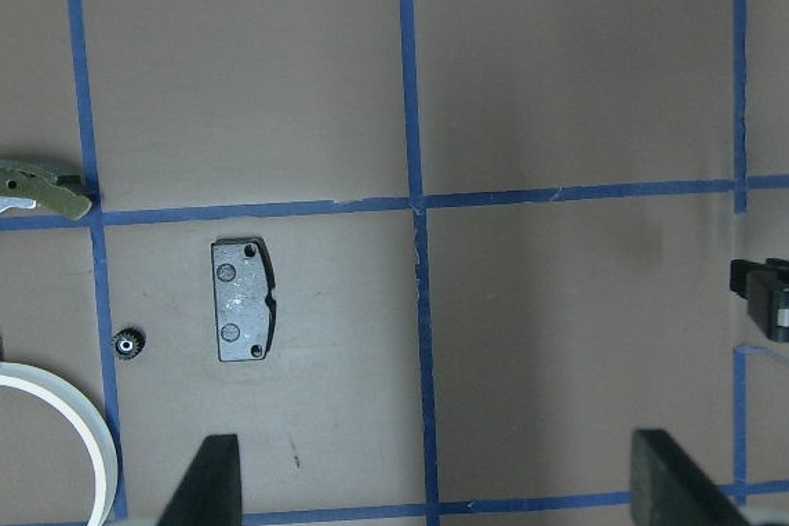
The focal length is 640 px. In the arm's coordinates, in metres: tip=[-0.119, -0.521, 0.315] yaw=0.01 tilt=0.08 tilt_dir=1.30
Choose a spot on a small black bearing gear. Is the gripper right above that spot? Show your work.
Small black bearing gear: pixel (127, 343)
Spot straight below the gripper: (392, 275)
Offset right in the picture ≈ -0.199 m
Offset up in the picture ≈ -0.045 m
Picture right, in the arm's axes = (cos(yaw), sin(yaw)) = (cos(0.01), sin(0.01)) = (1.000, 0.010)
Picture up, in the arm's axes = (-sin(yaw), cos(yaw)) = (-0.010, 1.000)
Move = offset right * picture right + offset up * picture up = -0.199 * (1.000, 0.010) + (-0.045) * (-0.010, 1.000) = (-0.199, -0.047) m
Goal = tip + move = (-0.119, -0.521) + (-0.199, -0.047) = (-0.318, -0.568) m
Length of the move = sqrt((-0.199)^2 + (-0.047)^2) = 0.204 m
Lined up (within 0.02 m)? 0.204 >= 0.02, so no
